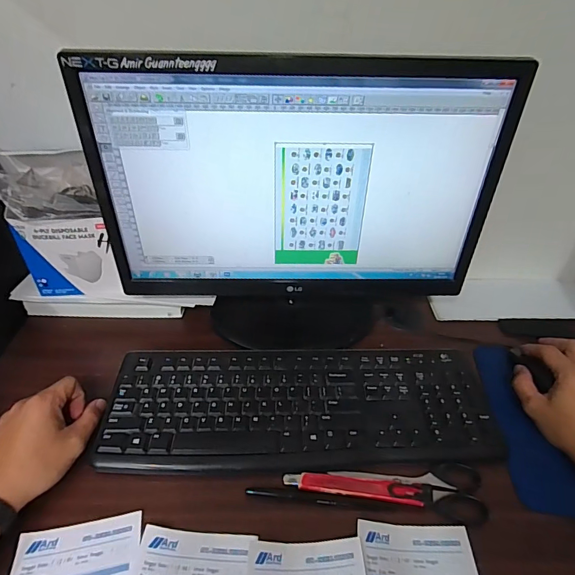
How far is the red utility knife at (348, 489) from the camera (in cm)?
38.9
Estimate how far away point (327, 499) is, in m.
0.38
